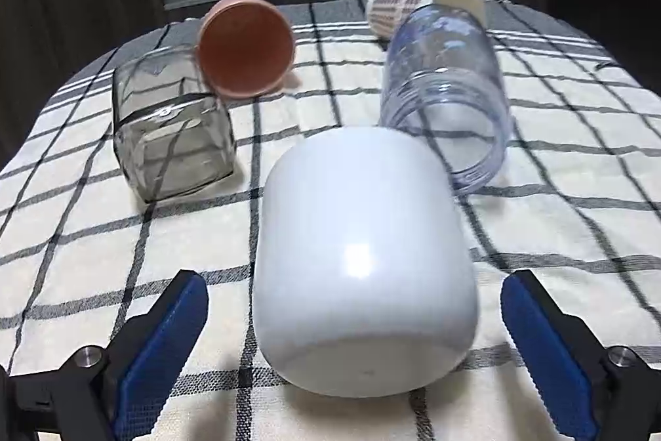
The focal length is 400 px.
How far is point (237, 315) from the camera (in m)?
0.15
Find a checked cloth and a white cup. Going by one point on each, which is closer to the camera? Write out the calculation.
Checked cloth: at (648, 233), depth ~ 16.5 cm
White cup: at (364, 280), depth ~ 8.7 cm
Depths: 8.7 < 16.5
Closer: white cup
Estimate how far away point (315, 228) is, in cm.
10.0
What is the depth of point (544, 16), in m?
0.44
